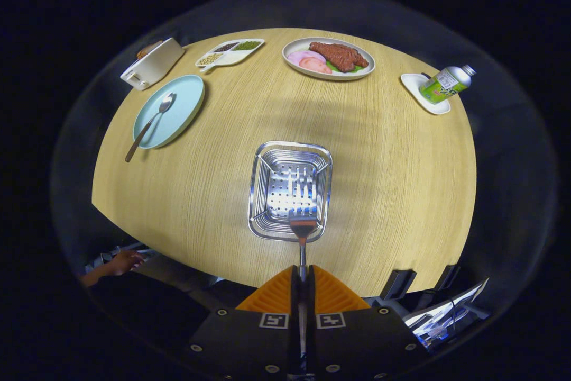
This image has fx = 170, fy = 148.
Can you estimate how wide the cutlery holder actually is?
12.4 cm
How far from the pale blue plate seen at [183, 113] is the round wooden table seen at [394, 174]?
42.3 cm
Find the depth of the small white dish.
25.5 cm
